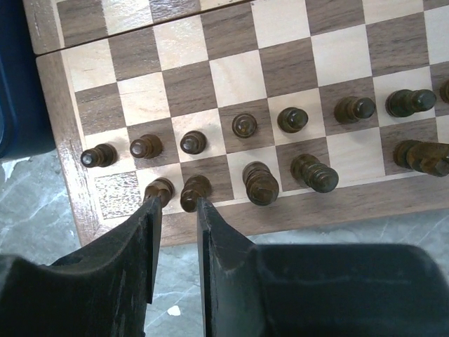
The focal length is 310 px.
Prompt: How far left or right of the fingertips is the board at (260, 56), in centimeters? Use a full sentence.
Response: Taken left-right from the claw, the board at (260, 56) is located 4.8 centimeters right.

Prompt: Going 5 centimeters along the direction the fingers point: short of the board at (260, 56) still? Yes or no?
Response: yes

